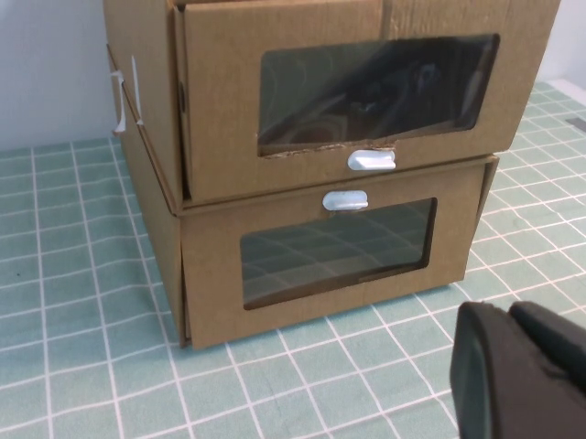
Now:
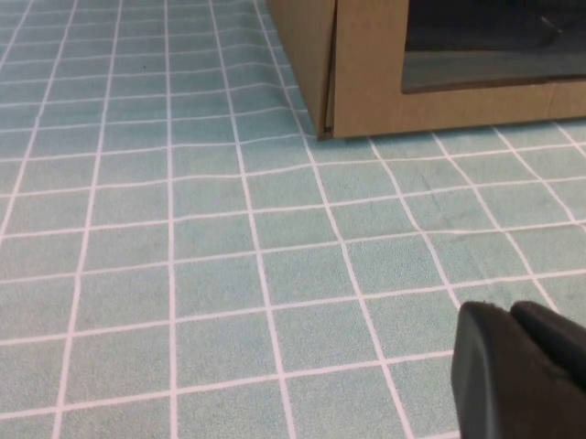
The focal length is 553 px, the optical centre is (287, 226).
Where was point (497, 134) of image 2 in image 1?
[327, 322]
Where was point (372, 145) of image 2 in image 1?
[227, 348]
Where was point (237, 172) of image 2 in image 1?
[110, 397]
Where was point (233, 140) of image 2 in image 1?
[105, 358]
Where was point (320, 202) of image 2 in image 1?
[184, 422]
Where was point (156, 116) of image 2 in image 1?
[32, 337]
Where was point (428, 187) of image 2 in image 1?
[271, 393]
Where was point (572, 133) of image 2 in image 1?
[384, 314]
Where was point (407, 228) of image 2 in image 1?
out of view
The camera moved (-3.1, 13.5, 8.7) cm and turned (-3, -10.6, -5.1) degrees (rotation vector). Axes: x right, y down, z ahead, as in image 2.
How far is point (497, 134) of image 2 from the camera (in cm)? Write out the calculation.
Match in image 1: (327, 322)
Lens distortion: small
Without the rotation = (327, 322) rotated by (3, 10.6, 5.1) degrees = (424, 303)
Shift in y = 303 - 134 = 169 px
Pixels from centre = 303 - 226 = 77 px
Depth = (focal length * move down - pixels from centre * move ahead) / shift = (553 * 13.5 - 77 * 8.7) / 169 = (7465.5 - 669.9) / 169 = 6795.6 / 169 = 40.2 cm
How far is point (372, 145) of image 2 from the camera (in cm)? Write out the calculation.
Match in image 1: (227, 348)
Lens distortion: small
Without the rotation = (227, 348) rotated by (3, 10.6, 5.1) degrees = (320, 316)
Shift in y = 316 - 145 = 171 px
Pixels from centre = 316 - 226 = 90 px
Depth = (focal length * move down - pixels from centre * move ahead) / shift = (553 * 13.5 - 90 * 8.7) / 171 = (7465.5 - 783) / 171 = 6682.5 / 171 = 39.1 cm
